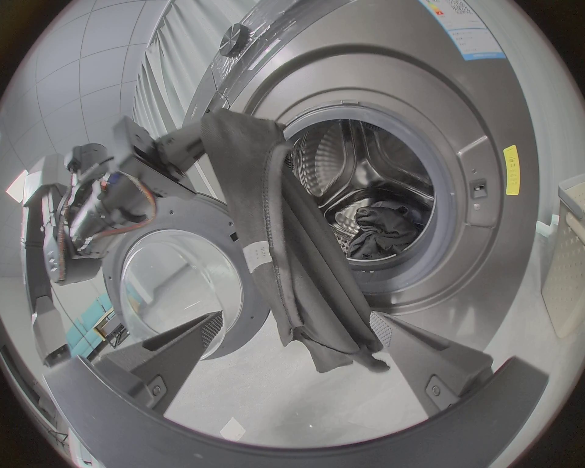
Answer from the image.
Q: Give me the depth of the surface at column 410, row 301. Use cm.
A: 24.4
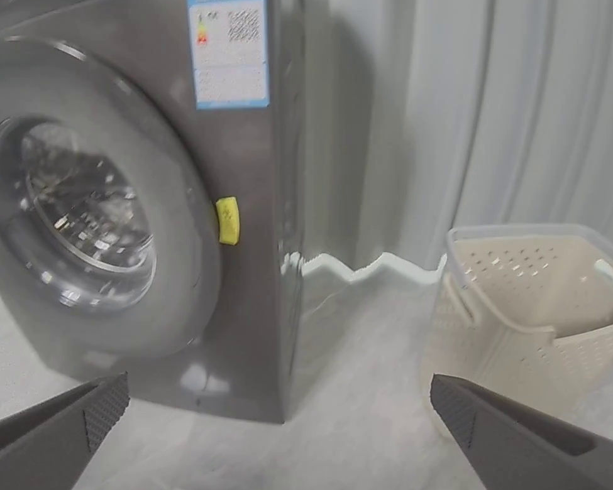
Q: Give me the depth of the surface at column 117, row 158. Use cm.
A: 30.9
